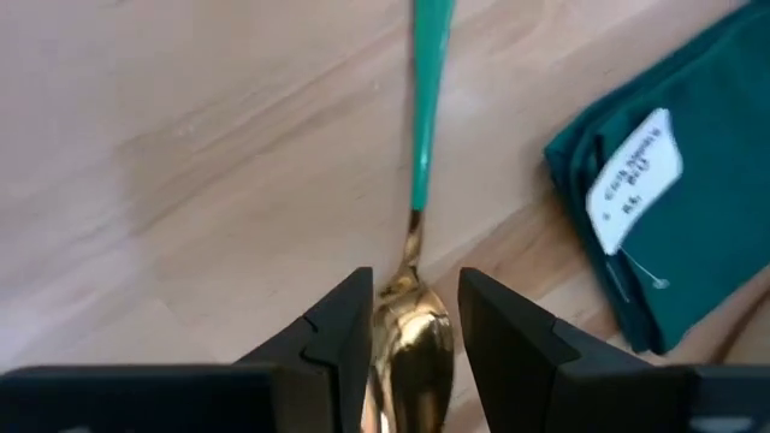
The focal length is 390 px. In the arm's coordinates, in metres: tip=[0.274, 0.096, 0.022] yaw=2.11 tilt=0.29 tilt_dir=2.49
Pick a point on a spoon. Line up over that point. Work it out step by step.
Spoon: at (413, 343)
Going straight down, the gripper lands at: (388, 248)
Offset right in the image ≈ 0.003 m
Offset up in the image ≈ -0.028 m
Image right, in the arm's axes = (cos(yaw), sin(yaw)) = (cos(2.11), sin(2.11)) = (-0.513, 0.858)
Image up, in the arm's axes = (-sin(yaw), cos(yaw)) = (-0.858, -0.513)
Move = offset right × image right + offset up × image up = 0.003 × (-0.513, 0.858) + (-0.028) × (-0.858, -0.513) = (0.022, 0.017) m
Goal = tip + move = (0.274, 0.096) + (0.022, 0.017) = (0.296, 0.113) m
Length of the move = √(0.022² + 0.017²) = 0.028 m
Lined up before the move (within 0.02 m)? 0.028 ≥ 0.02, so no
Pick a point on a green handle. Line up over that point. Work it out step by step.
Green handle: at (426, 48)
Going straight down, the gripper lands at: (388, 248)
Offset right in the image ≈ 0.012 m
Offset up in the image ≈ 0.069 m
Image right, in the arm's axes = (cos(yaw), sin(yaw)) = (cos(2.11), sin(2.11)) = (-0.513, 0.858)
Image up, in the arm's axes = (-sin(yaw), cos(yaw)) = (-0.858, -0.513)
Move = offset right × image right + offset up × image up = 0.012 × (-0.513, 0.858) + 0.069 × (-0.858, -0.513) = (-0.065, -0.025) m
Goal = tip + move = (0.274, 0.096) + (-0.065, -0.025) = (0.209, 0.071) m
Length of the move = √((-0.065)² + (-0.025)²) = 0.070 m
Lined up before the move (within 0.02 m)? 0.070 ≥ 0.02, so no
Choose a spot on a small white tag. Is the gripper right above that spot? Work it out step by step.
Small white tag: at (640, 173)
Going straight down, the gripper lands at: (388, 248)
Offset right in the image ≈ 0.097 m
Offset up in the image ≈ 0.026 m
Image right, in the arm's axes = (cos(yaw), sin(yaw)) = (cos(2.11), sin(2.11)) = (-0.513, 0.858)
Image up, in the arm's axes = (-sin(yaw), cos(yaw)) = (-0.858, -0.513)
Move = offset right × image right + offset up × image up = 0.097 × (-0.513, 0.858) + 0.026 × (-0.858, -0.513) = (-0.072, 0.070) m
Goal = tip + move = (0.274, 0.096) + (-0.072, 0.070) = (0.202, 0.166) m
Length of the move = √((-0.072)² + 0.070²) = 0.100 m
Lined up (within 0.02 m)? 0.100 ≥ 0.02, so no
